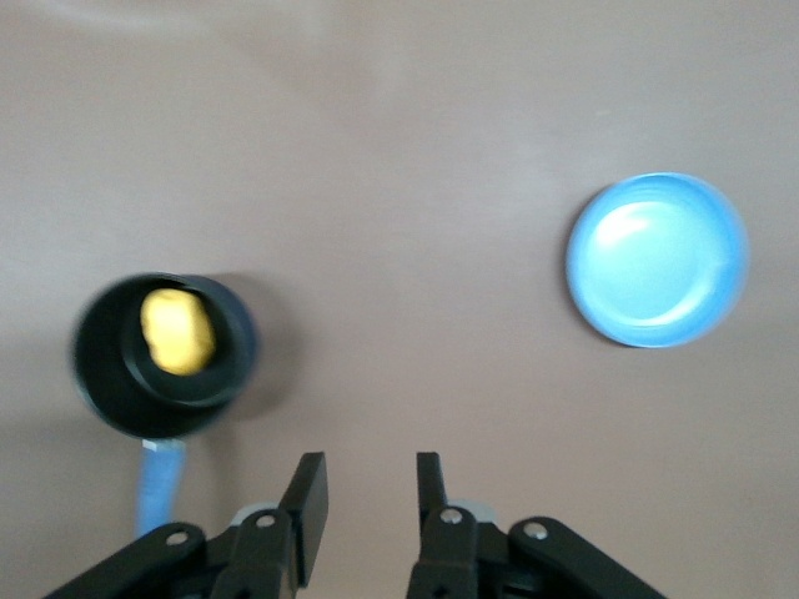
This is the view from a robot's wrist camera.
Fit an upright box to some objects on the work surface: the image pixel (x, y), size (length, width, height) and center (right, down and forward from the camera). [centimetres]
1. black pot: [116, 374], [17.2, 16.7, 8.6], [-23.5, 5.8, 51.7] cm
2. blue plate: [656, 260], [20.3, 19.1, 1.8], [29.3, -4.4, 55.1] cm

